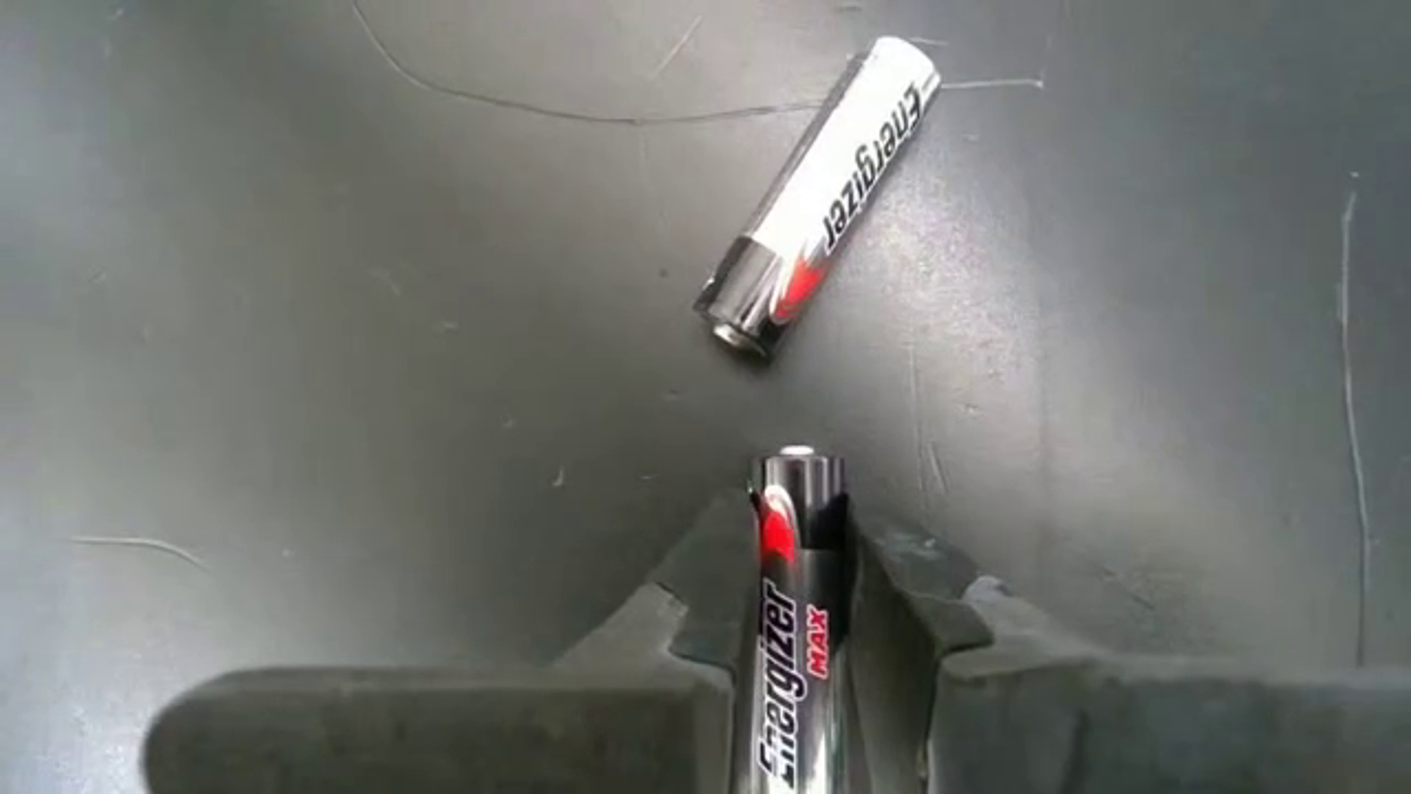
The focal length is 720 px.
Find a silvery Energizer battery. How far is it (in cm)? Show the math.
Pixel: (766, 279)
Edge pixels: (783, 170), (855, 217)
Span in the image = √((855 - 783)² + (217 - 170)²) = 86 px
Actual span ≈ 1.2 cm
Distance = focal length × actual span / span in the image = 720 × 1.2 / 86 = 10.0 cm
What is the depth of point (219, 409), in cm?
11.8
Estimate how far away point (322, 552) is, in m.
0.115
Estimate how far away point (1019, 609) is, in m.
0.068
